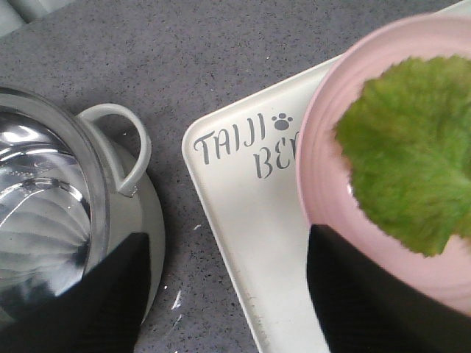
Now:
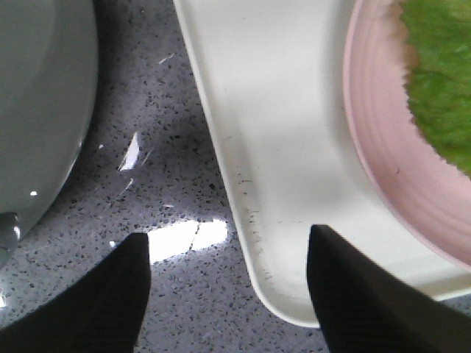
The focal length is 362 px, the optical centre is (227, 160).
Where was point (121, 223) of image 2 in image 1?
[180, 337]
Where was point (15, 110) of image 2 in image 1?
hidden
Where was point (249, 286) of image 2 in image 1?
out of view
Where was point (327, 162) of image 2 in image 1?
[299, 279]
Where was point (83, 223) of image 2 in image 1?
[157, 339]
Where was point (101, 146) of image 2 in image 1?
[165, 287]
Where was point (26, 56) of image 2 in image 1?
hidden
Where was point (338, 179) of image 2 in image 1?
[307, 289]
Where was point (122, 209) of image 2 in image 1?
[180, 327]
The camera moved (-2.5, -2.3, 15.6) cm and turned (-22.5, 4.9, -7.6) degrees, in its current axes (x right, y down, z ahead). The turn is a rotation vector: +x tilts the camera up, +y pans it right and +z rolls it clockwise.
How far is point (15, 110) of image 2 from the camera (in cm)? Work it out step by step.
In image 1: hidden, so can't triangulate
Estimated depth ~ 18.9 cm
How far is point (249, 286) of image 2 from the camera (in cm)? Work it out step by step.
In image 1: out of view, so can't triangulate
Estimated depth ~ 20.9 cm
